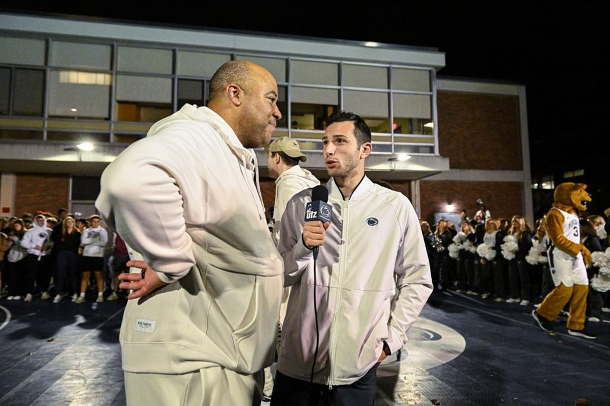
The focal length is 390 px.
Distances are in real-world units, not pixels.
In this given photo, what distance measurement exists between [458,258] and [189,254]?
1099cm

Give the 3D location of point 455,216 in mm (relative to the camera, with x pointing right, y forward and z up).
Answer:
(7210, 18594, -667)

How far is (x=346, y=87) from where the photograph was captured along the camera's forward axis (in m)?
17.1

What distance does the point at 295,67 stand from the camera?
16.8 meters

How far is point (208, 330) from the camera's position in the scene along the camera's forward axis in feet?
3.93

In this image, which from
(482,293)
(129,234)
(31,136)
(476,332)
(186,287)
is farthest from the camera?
(31,136)

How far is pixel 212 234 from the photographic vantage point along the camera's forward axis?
120 cm

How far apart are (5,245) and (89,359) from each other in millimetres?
6196

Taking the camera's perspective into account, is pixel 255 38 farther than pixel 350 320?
Yes

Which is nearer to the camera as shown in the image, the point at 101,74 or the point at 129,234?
the point at 129,234

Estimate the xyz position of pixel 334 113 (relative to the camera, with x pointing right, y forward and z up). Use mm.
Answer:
(174, 2305, 530)

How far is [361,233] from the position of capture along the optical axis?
202 centimetres

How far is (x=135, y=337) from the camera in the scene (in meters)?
1.17

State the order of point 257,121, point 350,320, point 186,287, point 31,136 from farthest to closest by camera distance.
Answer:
point 31,136 > point 350,320 > point 257,121 > point 186,287

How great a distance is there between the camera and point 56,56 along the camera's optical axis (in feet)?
48.5

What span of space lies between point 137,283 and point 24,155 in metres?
15.6

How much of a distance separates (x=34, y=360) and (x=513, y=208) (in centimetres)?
2061

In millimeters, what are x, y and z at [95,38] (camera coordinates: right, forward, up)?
(-7996, 14844, 6277)

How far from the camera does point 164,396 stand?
1.15 m

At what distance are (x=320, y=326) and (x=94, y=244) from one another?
859 cm

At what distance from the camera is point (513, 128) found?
67.7ft

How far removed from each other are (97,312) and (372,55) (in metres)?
14.7

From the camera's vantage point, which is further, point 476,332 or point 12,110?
point 12,110
